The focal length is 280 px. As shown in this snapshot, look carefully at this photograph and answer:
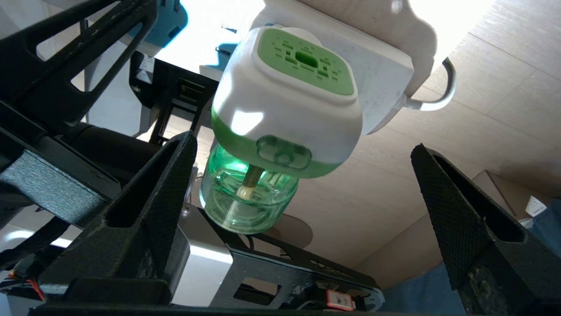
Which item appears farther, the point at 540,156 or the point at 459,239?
the point at 540,156

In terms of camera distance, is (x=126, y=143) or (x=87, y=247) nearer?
(x=87, y=247)

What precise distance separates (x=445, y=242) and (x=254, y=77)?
85 mm

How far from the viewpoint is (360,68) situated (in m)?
0.165

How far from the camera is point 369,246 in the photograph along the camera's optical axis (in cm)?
185.9

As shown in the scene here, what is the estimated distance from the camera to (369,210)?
1.589 meters

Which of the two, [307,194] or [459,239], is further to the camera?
[307,194]

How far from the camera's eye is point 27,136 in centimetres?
11.0

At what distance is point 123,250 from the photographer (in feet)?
0.217

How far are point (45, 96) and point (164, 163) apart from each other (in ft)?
0.209

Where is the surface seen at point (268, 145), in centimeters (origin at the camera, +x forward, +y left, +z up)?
(9.3, 0.4, 0.5)

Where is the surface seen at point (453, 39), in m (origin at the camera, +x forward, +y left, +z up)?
(0.165, -0.102, 0.070)

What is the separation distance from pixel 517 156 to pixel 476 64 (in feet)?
1.779

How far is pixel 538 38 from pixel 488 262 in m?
1.199

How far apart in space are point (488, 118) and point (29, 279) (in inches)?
55.72

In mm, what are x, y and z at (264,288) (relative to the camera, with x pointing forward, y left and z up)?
(444, 23, -202)

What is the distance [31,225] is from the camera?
0.911 feet

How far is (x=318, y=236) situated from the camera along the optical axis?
6.041 feet

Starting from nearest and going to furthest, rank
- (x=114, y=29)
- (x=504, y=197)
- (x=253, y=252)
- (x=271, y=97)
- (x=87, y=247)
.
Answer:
(x=87, y=247), (x=271, y=97), (x=114, y=29), (x=253, y=252), (x=504, y=197)

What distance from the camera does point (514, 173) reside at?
4.241 ft

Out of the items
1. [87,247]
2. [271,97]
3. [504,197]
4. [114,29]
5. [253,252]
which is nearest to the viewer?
[87,247]

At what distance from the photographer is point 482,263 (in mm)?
78

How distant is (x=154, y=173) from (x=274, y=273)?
0.319m
